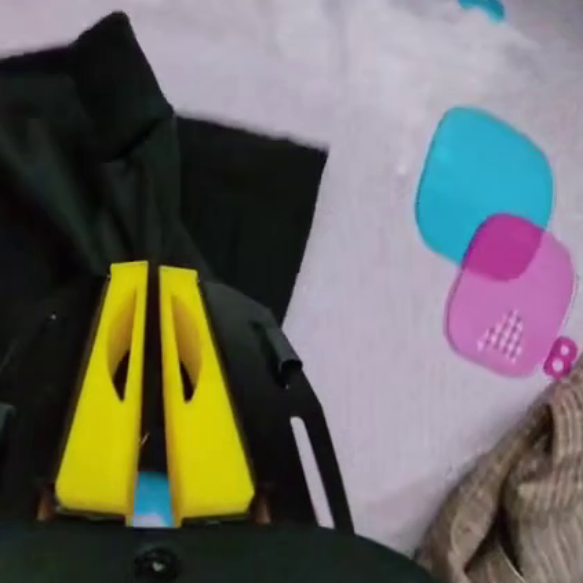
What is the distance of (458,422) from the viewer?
0.31 metres

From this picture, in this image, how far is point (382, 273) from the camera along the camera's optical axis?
0.28 metres

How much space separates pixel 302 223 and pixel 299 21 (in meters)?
0.15

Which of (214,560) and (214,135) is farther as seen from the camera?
(214,135)

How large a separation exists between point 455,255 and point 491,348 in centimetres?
8.2

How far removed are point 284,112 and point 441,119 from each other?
0.386 feet

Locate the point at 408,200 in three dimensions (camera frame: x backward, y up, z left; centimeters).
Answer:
(-27.4, 6.2, -8.6)

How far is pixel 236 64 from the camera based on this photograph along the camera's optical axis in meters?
0.24

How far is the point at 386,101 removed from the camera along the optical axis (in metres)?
0.26

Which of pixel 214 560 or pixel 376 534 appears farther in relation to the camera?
pixel 376 534

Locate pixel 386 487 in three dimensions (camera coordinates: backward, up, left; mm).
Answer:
(-316, -164, -90)

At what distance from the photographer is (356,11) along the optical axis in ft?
0.81

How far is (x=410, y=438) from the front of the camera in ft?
1.01

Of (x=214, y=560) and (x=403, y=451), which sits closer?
(x=214, y=560)

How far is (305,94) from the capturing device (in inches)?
9.97

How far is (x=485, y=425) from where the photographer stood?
1.031 feet

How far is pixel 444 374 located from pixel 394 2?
0.28m

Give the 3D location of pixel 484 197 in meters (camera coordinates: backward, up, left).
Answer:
(-0.280, 0.065, -0.149)

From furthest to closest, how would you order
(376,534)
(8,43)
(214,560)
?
1. (376,534)
2. (8,43)
3. (214,560)

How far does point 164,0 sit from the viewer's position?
22.9cm

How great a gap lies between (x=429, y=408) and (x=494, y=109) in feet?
0.76

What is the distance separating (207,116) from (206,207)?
0.07m

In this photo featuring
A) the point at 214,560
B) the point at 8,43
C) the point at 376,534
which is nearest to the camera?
the point at 214,560
